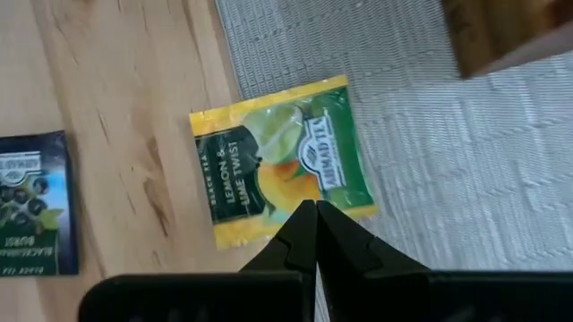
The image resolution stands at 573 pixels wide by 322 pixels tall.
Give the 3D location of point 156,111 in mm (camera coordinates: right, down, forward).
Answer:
(-69, -26, 147)

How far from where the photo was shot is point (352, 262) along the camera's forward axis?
0.062 m

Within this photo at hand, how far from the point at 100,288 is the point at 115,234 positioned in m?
0.137

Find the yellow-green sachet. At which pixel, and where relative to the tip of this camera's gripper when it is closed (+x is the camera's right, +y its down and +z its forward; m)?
[281,160], offset (-0.015, -0.019, 0.028)

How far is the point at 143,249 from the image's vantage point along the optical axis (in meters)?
0.147

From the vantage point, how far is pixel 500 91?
4.96 inches

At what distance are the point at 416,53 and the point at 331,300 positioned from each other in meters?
0.111

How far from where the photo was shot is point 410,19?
0.430 feet

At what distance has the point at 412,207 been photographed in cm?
13.1

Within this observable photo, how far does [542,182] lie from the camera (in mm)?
124

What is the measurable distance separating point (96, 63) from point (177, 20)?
1.97 inches

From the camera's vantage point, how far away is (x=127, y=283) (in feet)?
0.110

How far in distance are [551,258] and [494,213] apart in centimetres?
2.9

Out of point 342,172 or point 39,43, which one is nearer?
point 342,172

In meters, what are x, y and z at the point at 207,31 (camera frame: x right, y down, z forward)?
(-0.042, -0.065, 0.144)

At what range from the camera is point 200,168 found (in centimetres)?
14.4
